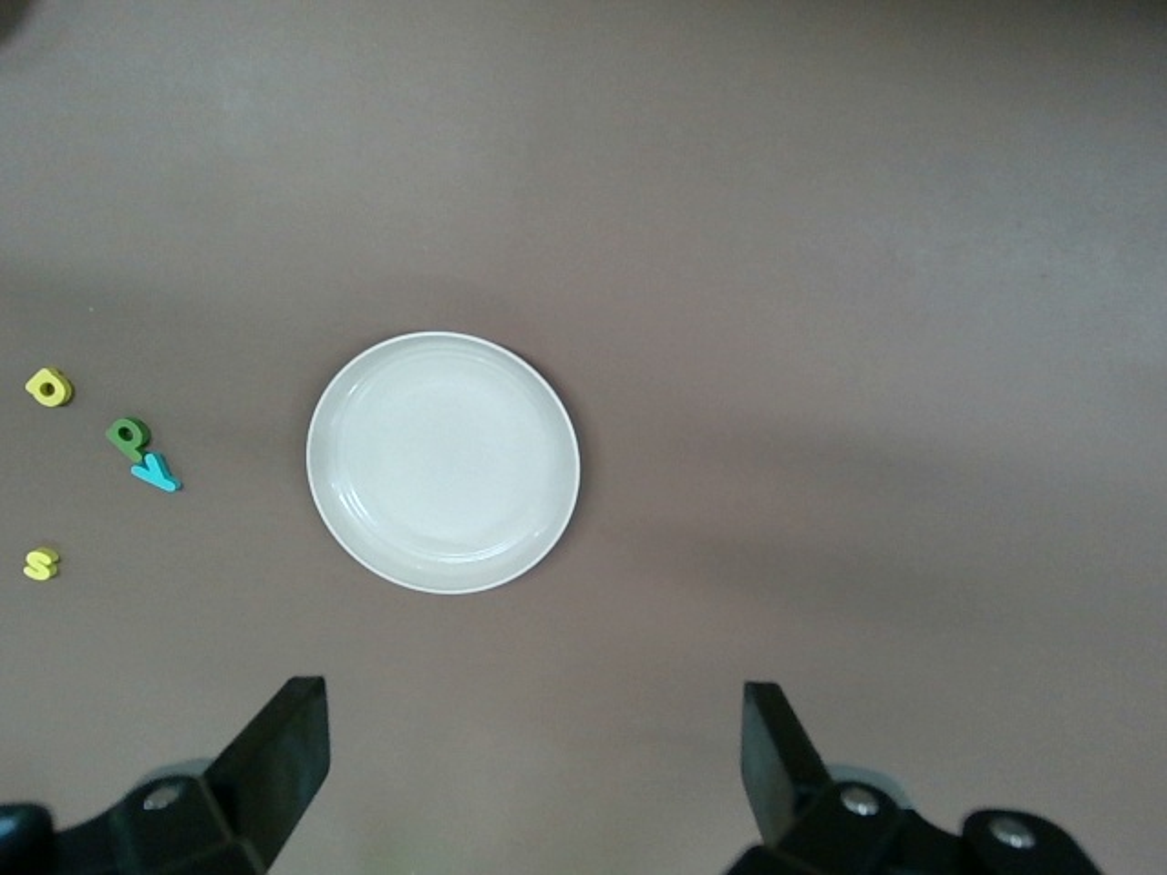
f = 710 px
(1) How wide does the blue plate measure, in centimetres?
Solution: no blue plate in this image
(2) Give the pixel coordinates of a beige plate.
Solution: (444, 462)
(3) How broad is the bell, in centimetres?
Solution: can't see any bell
